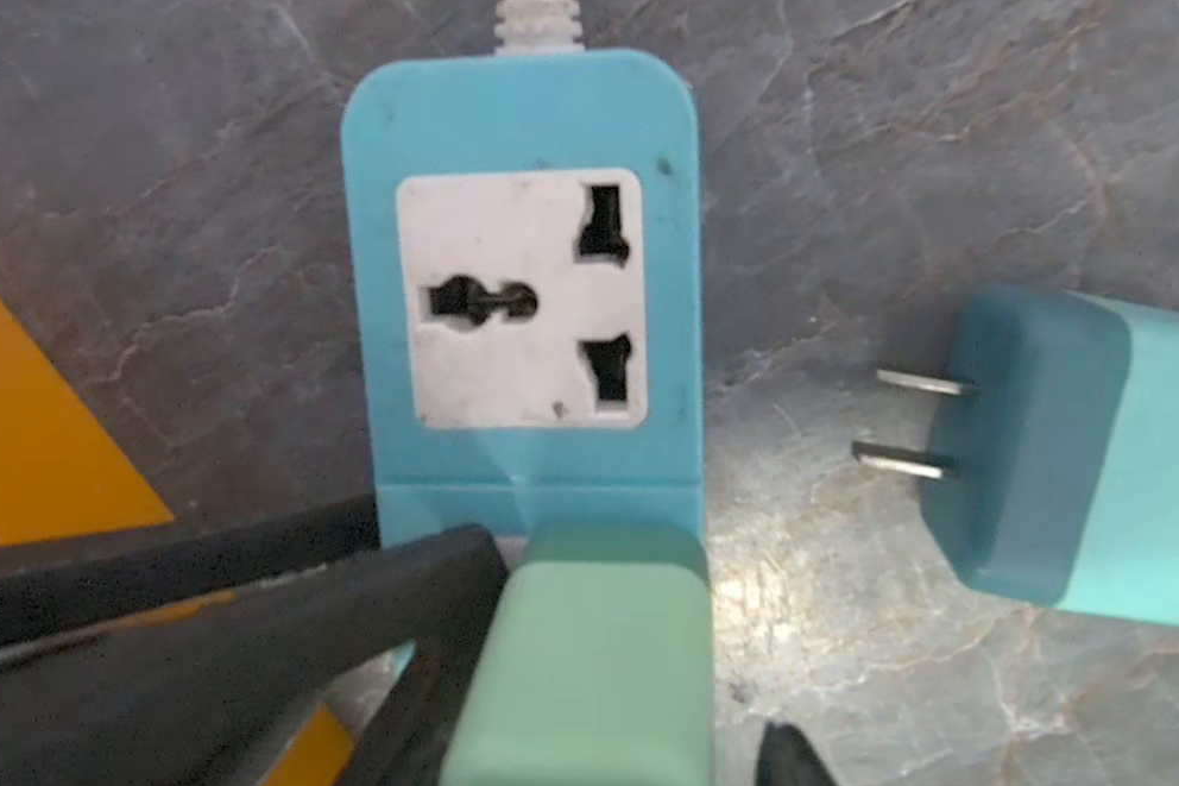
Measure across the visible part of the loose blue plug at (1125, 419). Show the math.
Real size ≈ 4.2 cm
Edge pixels: (1081, 613), (1152, 307)
Size in pixels = √((1152 − 1081)² + (613 − 307)²) = 314 px
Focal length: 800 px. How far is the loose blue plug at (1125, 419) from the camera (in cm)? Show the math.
Depth = focal length × real size / size in pixels = 800 × 4.2 / 314 = 10.7 cm
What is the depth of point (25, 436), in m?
0.144
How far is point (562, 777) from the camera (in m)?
0.072
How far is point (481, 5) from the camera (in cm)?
13.4
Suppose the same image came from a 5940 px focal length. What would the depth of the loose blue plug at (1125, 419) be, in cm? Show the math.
Depth = focal length × real size / size in pixels = 5940 × 4.2 / 314 = 79.5 cm
